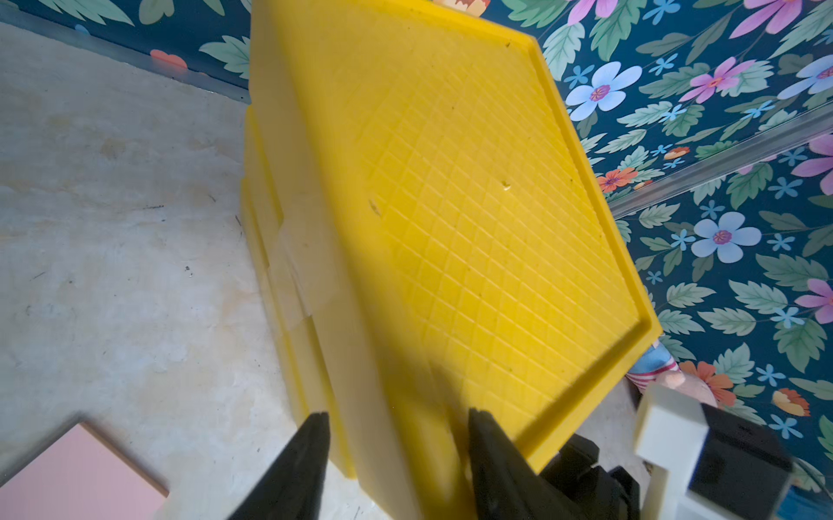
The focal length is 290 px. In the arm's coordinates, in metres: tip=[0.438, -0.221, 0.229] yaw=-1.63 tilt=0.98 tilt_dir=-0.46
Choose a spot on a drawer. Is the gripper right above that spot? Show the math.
Drawer: at (450, 203)
Spot straight below the gripper: (403, 426)
Gap right in the picture ~ 0.016 m
Gap up in the picture ~ 0.079 m
Picture right, in the arm's axes = (cos(yaw), sin(yaw)) = (cos(-1.63), sin(-1.63)) = (-0.059, -0.998)
Picture up, in the arm's axes = (-sin(yaw), cos(yaw)) = (0.998, -0.059)
Move = gap right * picture right + gap up * picture up = 0.016 * (-0.059, -0.998) + 0.079 * (0.998, -0.059) = (0.078, -0.021) m
Target = tip + move = (0.438, -0.221) + (0.078, -0.021) = (0.516, -0.242) m
Distance to move = sqrt(0.078**2 + (-0.021)**2) = 0.081 m
Lined up (within 0.02 m)? 0.081 >= 0.02, so no
